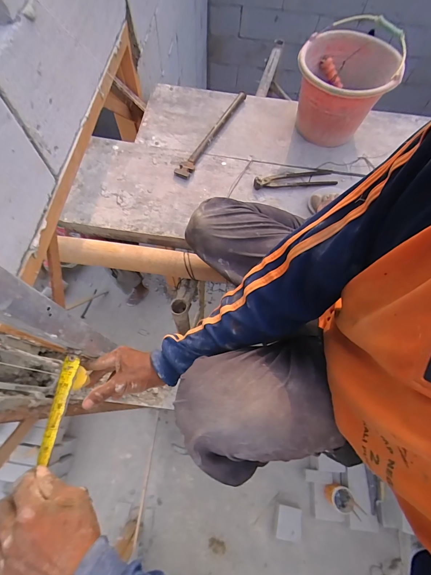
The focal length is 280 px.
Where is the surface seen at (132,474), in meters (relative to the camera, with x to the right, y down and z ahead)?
(-0.681, 1.534, 2.305)

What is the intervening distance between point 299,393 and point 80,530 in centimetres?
28.5

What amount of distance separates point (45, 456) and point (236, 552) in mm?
2595

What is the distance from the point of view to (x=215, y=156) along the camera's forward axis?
0.86m

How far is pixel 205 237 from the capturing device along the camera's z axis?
1.762 ft

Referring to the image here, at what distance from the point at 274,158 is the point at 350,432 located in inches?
31.25

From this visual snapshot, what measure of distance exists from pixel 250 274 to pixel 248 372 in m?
0.13

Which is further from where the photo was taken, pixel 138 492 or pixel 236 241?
pixel 138 492

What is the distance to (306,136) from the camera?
0.92 m

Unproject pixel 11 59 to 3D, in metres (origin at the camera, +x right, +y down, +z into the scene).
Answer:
(-0.295, -0.330, 0.406)

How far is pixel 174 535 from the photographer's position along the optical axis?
214.1 cm

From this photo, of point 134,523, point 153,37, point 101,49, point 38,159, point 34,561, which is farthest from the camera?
point 134,523

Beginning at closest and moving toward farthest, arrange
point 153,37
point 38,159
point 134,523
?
point 38,159, point 153,37, point 134,523

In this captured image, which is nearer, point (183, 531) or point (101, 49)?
point (101, 49)

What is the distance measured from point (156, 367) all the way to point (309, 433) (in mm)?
231

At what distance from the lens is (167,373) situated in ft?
1.41

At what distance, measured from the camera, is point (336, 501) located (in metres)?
2.18

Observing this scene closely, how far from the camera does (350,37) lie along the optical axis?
2.692 ft

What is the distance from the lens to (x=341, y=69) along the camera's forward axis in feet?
2.78

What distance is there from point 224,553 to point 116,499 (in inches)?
36.72

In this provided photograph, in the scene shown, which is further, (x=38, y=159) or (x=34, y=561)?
(x=38, y=159)

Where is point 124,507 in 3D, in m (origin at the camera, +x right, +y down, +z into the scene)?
(-0.715, 1.723, 2.197)

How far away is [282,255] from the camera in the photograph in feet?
1.20
